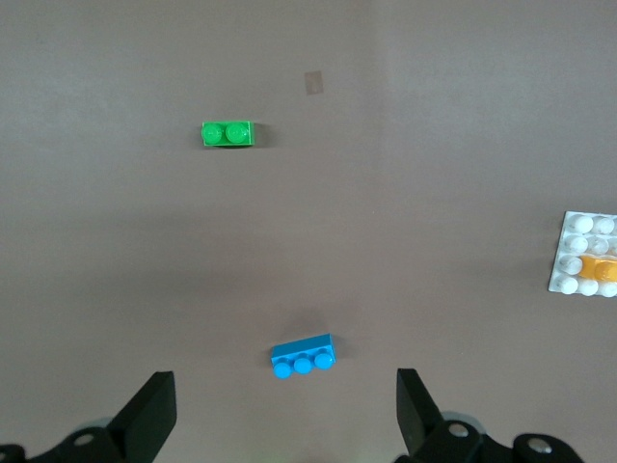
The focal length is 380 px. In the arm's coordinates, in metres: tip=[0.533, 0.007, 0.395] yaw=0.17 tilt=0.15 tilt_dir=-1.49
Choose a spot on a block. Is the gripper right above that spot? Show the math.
Block: pixel (299, 356)
Going straight down, the gripper lands at: (307, 214)
Gap right in the picture ≈ -0.018 m
Gap up in the picture ≈ -0.210 m
Picture right, in the arm's axes = (cos(yaw), sin(yaw)) = (cos(0.17), sin(0.17)) = (0.986, 0.169)
Picture up, in the arm's axes = (-sin(yaw), cos(yaw)) = (-0.169, 0.986)
Move = gap right · picture right + gap up · picture up = -0.018 · (0.986, 0.169) + (-0.210) · (-0.169, 0.986) = (0.018, -0.210) m
Target = tip + move = (0.533, 0.007) + (0.018, -0.210) = (0.551, -0.203) m
Distance to move = √(0.018² + (-0.210)²) = 0.211 m
Lined up (within 0.02 m)? 0.211 ≥ 0.02, so no
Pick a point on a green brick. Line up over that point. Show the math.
Green brick: pixel (217, 132)
Going straight down, the gripper lands at: (307, 214)
Gap right in the picture ≈ -0.113 m
Gap up in the picture ≈ 0.118 m
Picture right, in the arm's axes = (cos(yaw), sin(yaw)) = (cos(0.17), sin(0.17)) = (0.986, 0.169)
Picture up, in the arm's axes = (-sin(yaw), cos(yaw)) = (-0.169, 0.986)
Move = gap right · picture right + gap up · picture up = -0.113 · (0.986, 0.169) + 0.118 · (-0.169, 0.986) = (-0.131, 0.097) m
Target = tip + move = (0.533, 0.007) + (-0.131, 0.097) = (0.402, 0.104) m
Distance to move = √((-0.131)² + 0.097²) = 0.163 m
Lined up before the move (within 0.02 m)? 0.163 ≥ 0.02, so no
